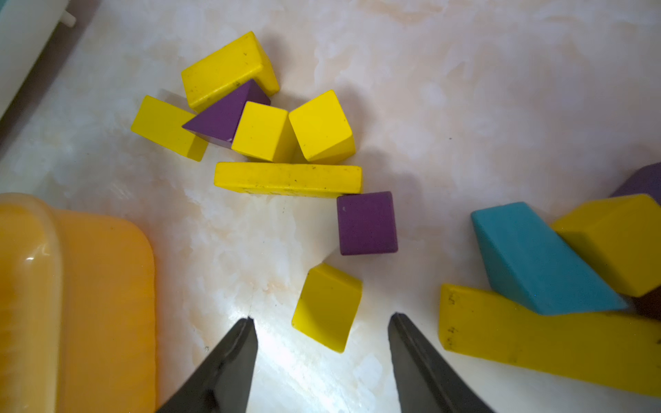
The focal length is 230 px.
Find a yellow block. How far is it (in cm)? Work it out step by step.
Position in the image: (327, 307)
Edges: (300, 297), (355, 316)
Apparent size = sqrt((355 - 300)^2 + (316 - 297)^2) = 58 px
True size: about 3.0 cm
Depth = focal length * true size / apparent size = 230 * 3.0 / 58 = 11.9 cm
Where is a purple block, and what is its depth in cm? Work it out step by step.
Position in the image: (366, 211)
Edges: (338, 225), (395, 221)
Apparent size = sqrt((395 - 338)^2 + (225 - 221)^2) = 57 px
True size: about 2.9 cm
Depth = focal length * true size / apparent size = 230 * 2.9 / 57 = 11.7 cm
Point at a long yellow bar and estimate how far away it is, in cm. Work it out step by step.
Position in the image: (322, 181)
Edges: (214, 177), (361, 182)
Apparent size = sqrt((361 - 214)^2 + (182 - 177)^2) = 147 px
True size: about 8.9 cm
Depth = focal length * true size / apparent size = 230 * 8.9 / 147 = 13.9 cm
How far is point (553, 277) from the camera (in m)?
0.099
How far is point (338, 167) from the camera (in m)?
0.127
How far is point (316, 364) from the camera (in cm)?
14.4
